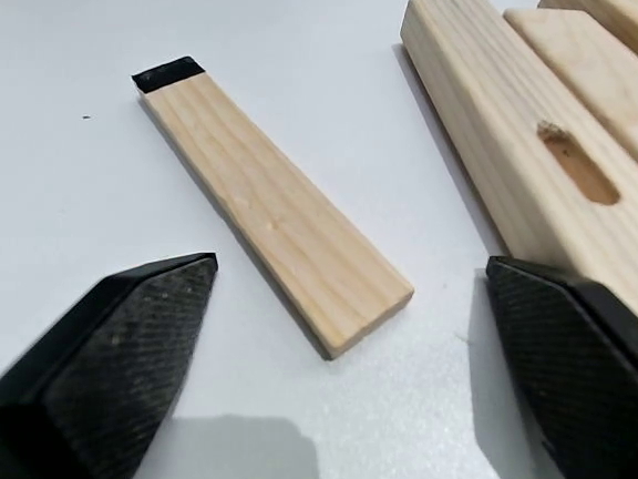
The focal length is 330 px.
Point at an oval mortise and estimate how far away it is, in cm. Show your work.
Location: (579, 167)
Opposite edges: (541, 122), (611, 204)
Span in pixels = sqrt((611 - 541)**2 + (204 - 122)**2) = 108 px
Physical span ~ 3.2 cm
Depth = focal length * physical span / span in pixels = 330 * 3.2 / 108 = 9.8 cm
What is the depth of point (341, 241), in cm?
9.7
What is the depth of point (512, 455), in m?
0.077
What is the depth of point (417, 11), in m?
0.133
